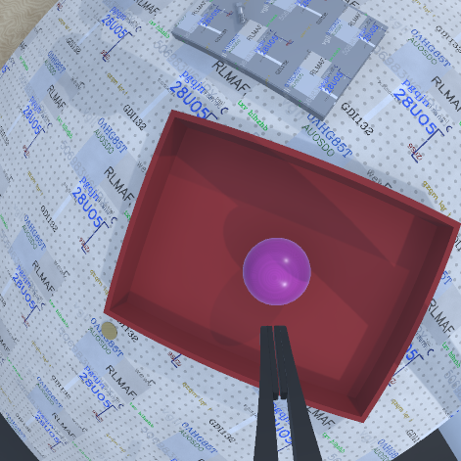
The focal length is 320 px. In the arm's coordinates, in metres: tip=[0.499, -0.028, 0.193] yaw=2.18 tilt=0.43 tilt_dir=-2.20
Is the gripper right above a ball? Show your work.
Ball: at (276, 271)
Where the gripper would land: (283, 278)
Gap right in the picture ≈ -0.004 m
Gap up in the picture ≈ 0.004 m
Picture right, in the arm's axes = (cos(yaw), sin(yaw)) = (cos(2.18), sin(2.18)) = (-0.572, 0.820)
Picture up, in the arm's axes = (-sin(yaw), cos(yaw)) = (-0.820, -0.572)
Move = gap right * picture right + gap up * picture up = -0.004 * (-0.572, 0.820) + 0.004 * (-0.820, -0.572) = (-0.001, -0.006) m
Target = tip + move = (0.499, -0.028) + (-0.001, -0.006) = (0.498, -0.034) m
Distance to move = sqrt((-0.001)^2 + (-0.006)^2) = 0.006 m
Lined up (within 0.02 m)? 0.006 < 0.02, so yes
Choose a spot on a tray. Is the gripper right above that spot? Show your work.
Tray: at (303, 203)
Where the gripper would land: (283, 278)
Gap right in the picture ≈ 0.018 m
Gap up in the picture ≈ 0.058 m
Picture right, in the arm's axes = (cos(yaw), sin(yaw)) = (cos(2.18), sin(2.18)) = (-0.572, 0.820)
Picture up, in the arm's axes = (-sin(yaw), cos(yaw)) = (-0.820, -0.572)
Move = gap right * picture right + gap up * picture up = 0.018 * (-0.572, 0.820) + 0.058 * (-0.820, -0.572) = (-0.058, -0.018) m
Target = tip + move = (0.499, -0.028) + (-0.058, -0.018) = (0.441, -0.046) m
Distance to move = sqrt((-0.058)^2 + (-0.018)^2) = 0.061 m
Lined up (within 0.02 m)? 0.061 >= 0.02, so no
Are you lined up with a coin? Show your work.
Coin: at (109, 331)
Where the gripper would land: (283, 278)
Gap right in the picture ≈ -0.194 m
Gap up in the picture ≈ -0.078 m
Picture right, in the arm's axes = (cos(yaw), sin(yaw)) = (cos(2.18), sin(2.18)) = (-0.572, 0.820)
Picture up, in the arm's axes = (-sin(yaw), cos(yaw)) = (-0.820, -0.572)
Move = gap right * picture right + gap up * picture up = -0.194 * (-0.572, 0.820) + (-0.078) * (-0.820, -0.572) = (0.175, -0.114) m
Target = tip + move = (0.499, -0.028) + (0.175, -0.114) = (0.674, -0.142) m
Distance to move = sqrt(0.175^2 + (-0.114)^2) = 0.209 m
Lined up (within 0.02 m)? 0.209 >= 0.02, so no
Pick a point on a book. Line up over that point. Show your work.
Book: at (287, 44)
Where the gripper would land: (283, 278)
Gap right in the picture ≈ 0.011 m
Gap up in the picture ≈ 0.213 m
Picture right, in the arm's axes = (cos(yaw), sin(yaw)) = (cos(2.18), sin(2.18)) = (-0.572, 0.820)
Picture up, in the arm's axes = (-sin(yaw), cos(yaw)) = (-0.820, -0.572)
Move = gap right * picture right + gap up * picture up = 0.011 * (-0.572, 0.820) + 0.213 * (-0.820, -0.572) = (-0.181, -0.113) m
Target = tip + move = (0.499, -0.028) + (-0.181, -0.113) = (0.318, -0.141) m
Distance to move = sqrt((-0.181)^2 + (-0.113)^2) = 0.213 m
Lined up already (within 0.02 m)? 0.213 >= 0.02, so no
